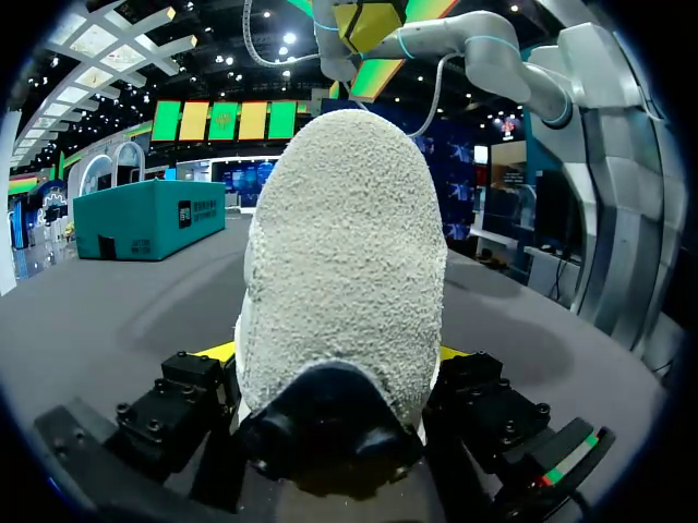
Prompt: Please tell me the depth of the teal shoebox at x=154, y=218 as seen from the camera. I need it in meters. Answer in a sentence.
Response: The teal shoebox at x=154, y=218 lies at roughly 0.290 m from the camera.

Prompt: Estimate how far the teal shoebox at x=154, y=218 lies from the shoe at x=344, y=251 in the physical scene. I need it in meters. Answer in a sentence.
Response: Measured point to point, the shoe at x=344, y=251 and the teal shoebox at x=154, y=218 are 0.389 m apart.

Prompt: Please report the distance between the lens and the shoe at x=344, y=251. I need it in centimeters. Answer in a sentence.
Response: The shoe at x=344, y=251 lies at roughly 6.7 cm from the camera.

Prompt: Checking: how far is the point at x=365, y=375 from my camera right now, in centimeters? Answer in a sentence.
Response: The z-distance from the camera to the point at x=365, y=375 is 6.2 cm.

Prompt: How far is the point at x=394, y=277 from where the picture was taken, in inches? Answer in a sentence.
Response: Measured from the camera, the point at x=394, y=277 is 2.7 in away.

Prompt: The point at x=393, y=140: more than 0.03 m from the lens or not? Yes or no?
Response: yes

